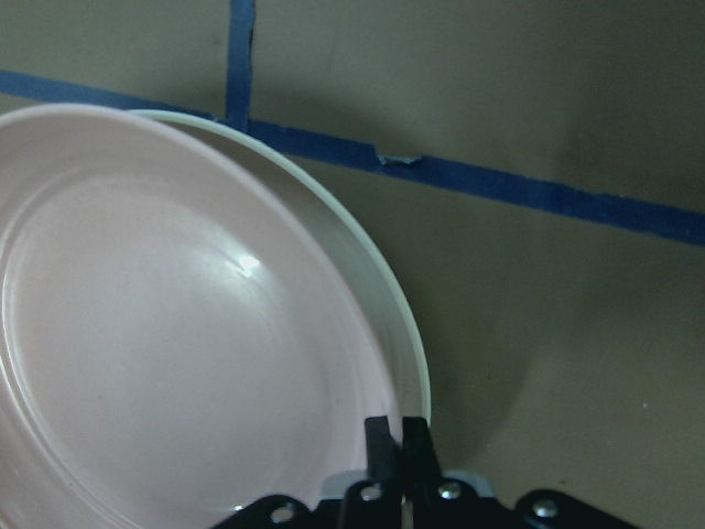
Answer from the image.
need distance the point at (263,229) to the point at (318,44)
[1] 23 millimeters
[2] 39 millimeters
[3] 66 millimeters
3

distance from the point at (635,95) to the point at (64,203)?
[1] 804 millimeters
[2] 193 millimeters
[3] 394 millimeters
2

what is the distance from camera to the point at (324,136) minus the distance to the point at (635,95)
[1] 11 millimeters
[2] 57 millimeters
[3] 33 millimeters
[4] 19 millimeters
3

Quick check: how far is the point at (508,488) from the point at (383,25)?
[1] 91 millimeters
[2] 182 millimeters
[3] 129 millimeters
2

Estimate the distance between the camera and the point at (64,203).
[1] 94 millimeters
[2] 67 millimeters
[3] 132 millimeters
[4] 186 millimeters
4

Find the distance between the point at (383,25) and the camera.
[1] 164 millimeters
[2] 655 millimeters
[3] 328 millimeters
1

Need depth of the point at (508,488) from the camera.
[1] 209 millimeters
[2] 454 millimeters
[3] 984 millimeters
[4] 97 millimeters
1

